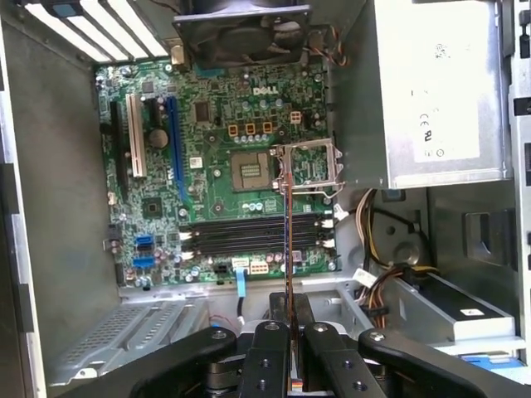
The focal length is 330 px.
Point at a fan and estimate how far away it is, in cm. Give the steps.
Pixel: (246, 33)
Endpoints: (182, 38), (307, 28)
Size in the image = sqrt((307 - 182)^2 + (38 - 28)^2) = 125 px
Physical size: about 8.9 cm
Depth = focal length * physical size / size in the image = 330 * 8.9 / 125 = 23.5 cm
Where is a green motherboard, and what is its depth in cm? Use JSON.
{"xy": [211, 128], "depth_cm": 35.2}
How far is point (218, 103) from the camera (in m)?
0.351
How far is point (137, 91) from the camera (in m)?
0.349
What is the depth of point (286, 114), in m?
0.350
